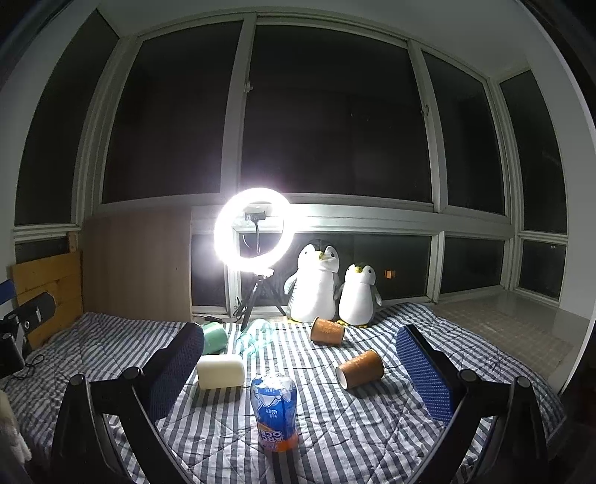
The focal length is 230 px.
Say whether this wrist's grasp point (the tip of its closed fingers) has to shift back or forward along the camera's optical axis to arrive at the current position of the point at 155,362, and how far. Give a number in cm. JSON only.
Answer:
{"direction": "back", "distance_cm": 5.7}

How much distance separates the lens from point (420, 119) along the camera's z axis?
2.891 ft

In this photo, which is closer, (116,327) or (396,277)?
(116,327)

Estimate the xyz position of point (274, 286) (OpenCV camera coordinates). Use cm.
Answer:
(-9.4, 11.2, 89.2)

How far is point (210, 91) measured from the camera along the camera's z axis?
727 millimetres

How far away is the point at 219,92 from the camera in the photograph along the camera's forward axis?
73.2 cm

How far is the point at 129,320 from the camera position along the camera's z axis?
2.165ft

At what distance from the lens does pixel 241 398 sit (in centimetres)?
39.0

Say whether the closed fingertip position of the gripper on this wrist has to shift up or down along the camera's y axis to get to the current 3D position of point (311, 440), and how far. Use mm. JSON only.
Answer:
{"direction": "down", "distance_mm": 260}

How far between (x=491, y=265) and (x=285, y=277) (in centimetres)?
123.4

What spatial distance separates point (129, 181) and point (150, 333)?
62.5cm

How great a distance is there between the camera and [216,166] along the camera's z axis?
0.780 metres

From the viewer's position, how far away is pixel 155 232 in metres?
0.720

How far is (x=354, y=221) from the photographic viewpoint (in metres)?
0.846

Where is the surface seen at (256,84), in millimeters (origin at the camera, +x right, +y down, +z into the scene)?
(-182, -737, 765)

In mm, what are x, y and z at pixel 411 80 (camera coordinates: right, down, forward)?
(597, -946, 842)

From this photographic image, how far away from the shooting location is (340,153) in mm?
860

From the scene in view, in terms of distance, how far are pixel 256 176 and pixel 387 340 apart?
728mm

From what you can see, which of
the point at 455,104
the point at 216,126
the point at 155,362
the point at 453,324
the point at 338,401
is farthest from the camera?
the point at 455,104

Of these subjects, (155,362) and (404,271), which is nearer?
(155,362)

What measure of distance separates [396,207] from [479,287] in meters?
0.765

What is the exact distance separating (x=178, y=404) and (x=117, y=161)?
980 millimetres

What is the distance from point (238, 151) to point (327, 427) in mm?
879

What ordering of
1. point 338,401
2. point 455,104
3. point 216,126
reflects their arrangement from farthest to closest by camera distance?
point 455,104
point 216,126
point 338,401

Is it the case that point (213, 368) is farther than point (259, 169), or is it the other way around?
point (259, 169)

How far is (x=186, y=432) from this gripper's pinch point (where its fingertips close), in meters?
0.355

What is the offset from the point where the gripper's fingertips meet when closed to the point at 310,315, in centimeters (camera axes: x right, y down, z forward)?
(3.7, 16.2, 64.5)
